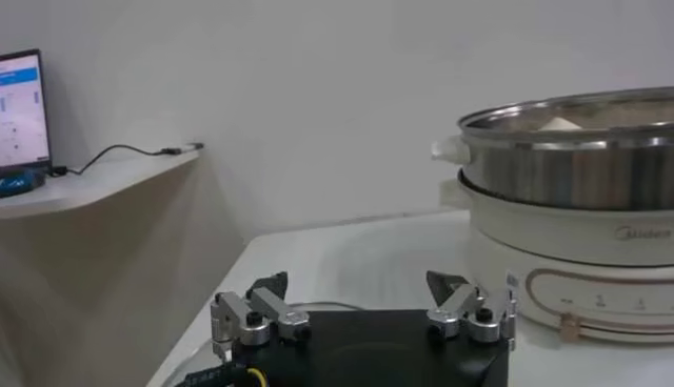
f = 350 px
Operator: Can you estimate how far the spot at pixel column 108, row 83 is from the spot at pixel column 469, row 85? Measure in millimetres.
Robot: 735 millimetres or so.
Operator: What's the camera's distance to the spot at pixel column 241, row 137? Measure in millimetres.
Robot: About 729 millimetres from the camera.
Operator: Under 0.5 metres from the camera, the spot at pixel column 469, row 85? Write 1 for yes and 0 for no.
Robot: 0
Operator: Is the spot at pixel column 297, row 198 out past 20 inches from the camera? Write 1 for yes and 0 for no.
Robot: 1
